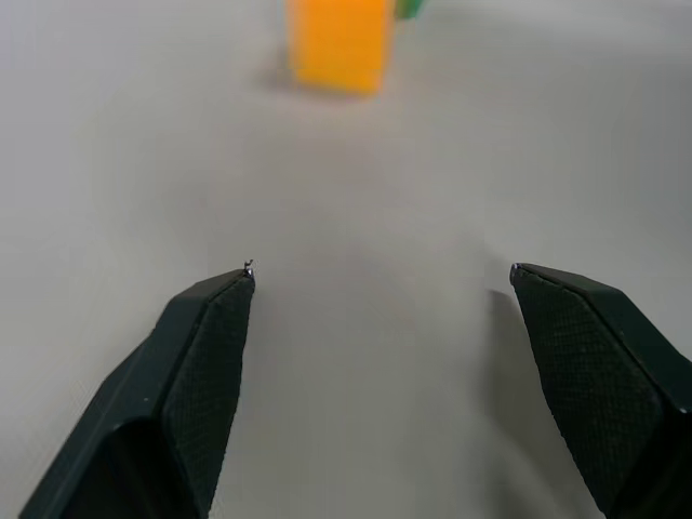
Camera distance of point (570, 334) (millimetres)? 76 millimeters
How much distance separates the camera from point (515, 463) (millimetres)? 85 millimeters
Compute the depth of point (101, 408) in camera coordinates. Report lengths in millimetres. 57 millimeters
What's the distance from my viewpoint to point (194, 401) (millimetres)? 63 millimeters
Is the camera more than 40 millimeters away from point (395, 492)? yes
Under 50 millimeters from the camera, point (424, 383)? no
